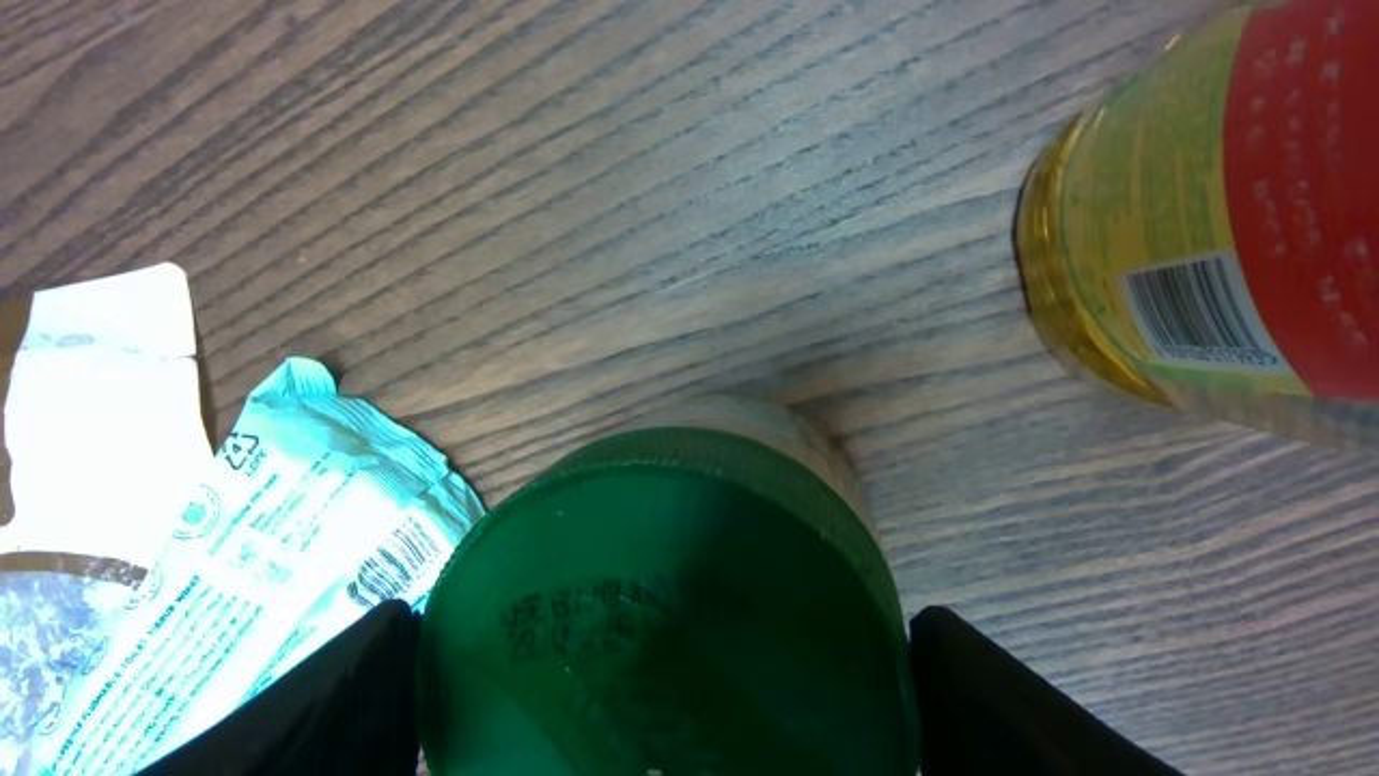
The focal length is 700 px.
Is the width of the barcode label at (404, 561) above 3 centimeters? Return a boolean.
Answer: false
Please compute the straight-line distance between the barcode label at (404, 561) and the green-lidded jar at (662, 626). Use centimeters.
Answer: 10.3 centimeters
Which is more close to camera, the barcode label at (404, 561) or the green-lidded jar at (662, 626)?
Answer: the green-lidded jar
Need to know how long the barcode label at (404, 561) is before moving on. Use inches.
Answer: 0.9 inches
